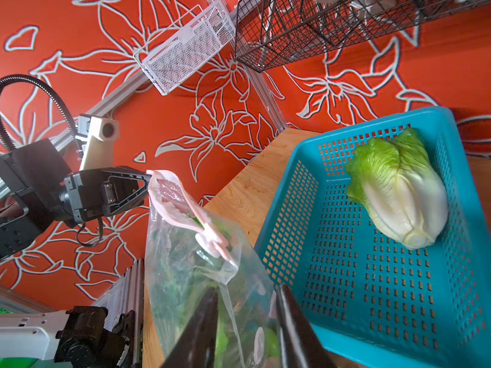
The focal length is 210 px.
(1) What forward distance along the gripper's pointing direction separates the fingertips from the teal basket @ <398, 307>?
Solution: 4.3 inches
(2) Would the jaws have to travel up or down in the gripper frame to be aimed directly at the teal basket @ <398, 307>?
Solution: down
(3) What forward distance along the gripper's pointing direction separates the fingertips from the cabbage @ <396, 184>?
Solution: 7.8 inches
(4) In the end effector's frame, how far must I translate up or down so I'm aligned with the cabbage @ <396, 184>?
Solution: down 1.9 inches
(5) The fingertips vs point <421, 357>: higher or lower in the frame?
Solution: higher
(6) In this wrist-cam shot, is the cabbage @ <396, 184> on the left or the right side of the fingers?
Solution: right
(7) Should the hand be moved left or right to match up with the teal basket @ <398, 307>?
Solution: right
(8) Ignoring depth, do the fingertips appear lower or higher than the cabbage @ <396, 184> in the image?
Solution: lower
